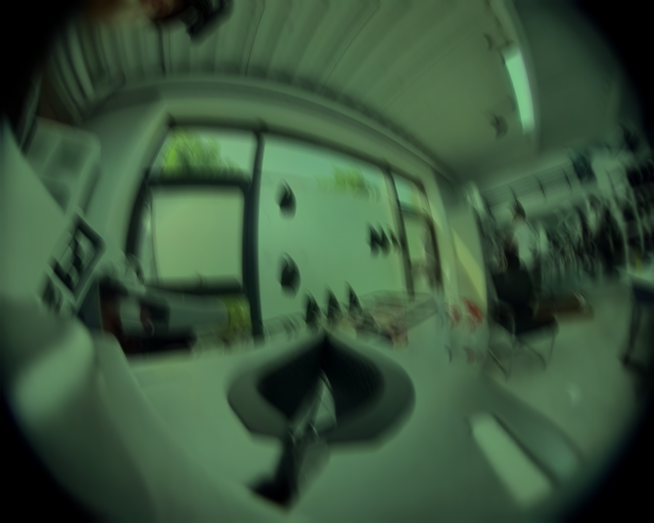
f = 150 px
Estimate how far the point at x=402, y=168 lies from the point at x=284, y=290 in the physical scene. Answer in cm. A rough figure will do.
It comes to 228 cm.

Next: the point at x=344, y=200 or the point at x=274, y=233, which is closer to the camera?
The point at x=274, y=233, it seems.

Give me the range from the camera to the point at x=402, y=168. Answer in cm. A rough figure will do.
Somewhere near 199 cm.

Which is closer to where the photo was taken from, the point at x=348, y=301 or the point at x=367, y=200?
The point at x=348, y=301 sits closer.

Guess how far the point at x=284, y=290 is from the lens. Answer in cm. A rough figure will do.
The depth is 114 cm.

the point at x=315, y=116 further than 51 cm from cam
yes

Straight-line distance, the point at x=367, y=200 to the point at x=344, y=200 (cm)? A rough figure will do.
Estimated: 33 cm.

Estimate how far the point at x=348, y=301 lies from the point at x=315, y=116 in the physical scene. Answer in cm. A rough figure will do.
That's roughly 176 cm.

